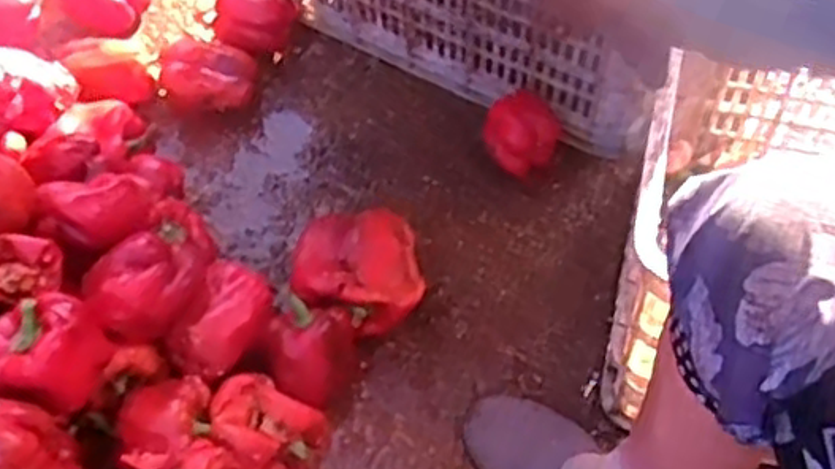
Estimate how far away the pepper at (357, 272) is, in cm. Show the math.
Edges: (289, 280), (425, 280)
Physical size ≈ 13.9 cm
Size in pixels = 425 − 289 = 136 px
Focal length ≈ 920 px
Distance = focal length × physical size / size in pixels = 920 × 13.9 / 136 = 94.0 cm
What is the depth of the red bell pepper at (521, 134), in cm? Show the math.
Edges: (498, 98), (544, 168)
Physical size ≈ 9.7 cm
Size in pixels = √((544 − 498)² + (168 − 98)²) = 84 px
Distance = focal length × physical size / size in pixels = 920 × 9.7 / 84 = 106.2 cm
